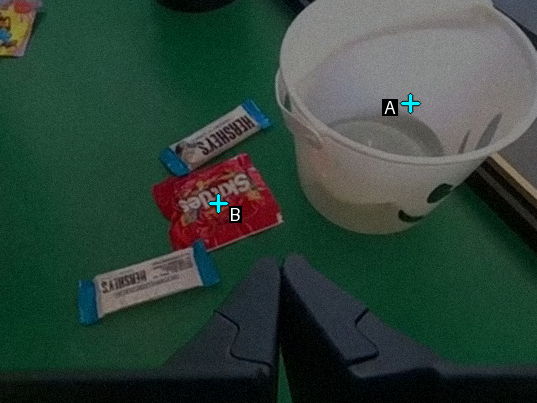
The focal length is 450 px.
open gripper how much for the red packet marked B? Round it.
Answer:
I'd estimate 8 cm.
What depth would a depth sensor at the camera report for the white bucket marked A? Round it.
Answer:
Around 35 cm.
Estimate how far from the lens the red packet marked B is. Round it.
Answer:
33 cm, roughly.
